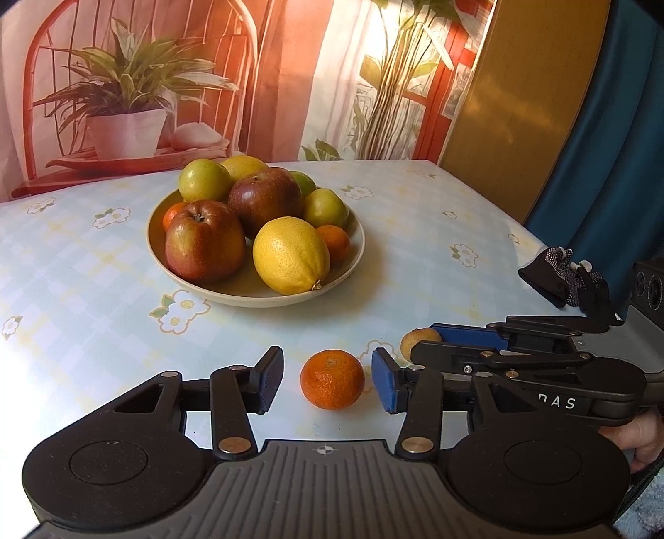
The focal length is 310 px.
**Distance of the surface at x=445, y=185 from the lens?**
50.4 centimetres

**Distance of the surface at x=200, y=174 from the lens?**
23.9 centimetres

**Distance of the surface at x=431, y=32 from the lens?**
46.0 centimetres

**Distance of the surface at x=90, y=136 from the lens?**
35.4 centimetres

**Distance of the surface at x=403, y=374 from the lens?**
10.8 centimetres

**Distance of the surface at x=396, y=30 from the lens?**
44.1 centimetres

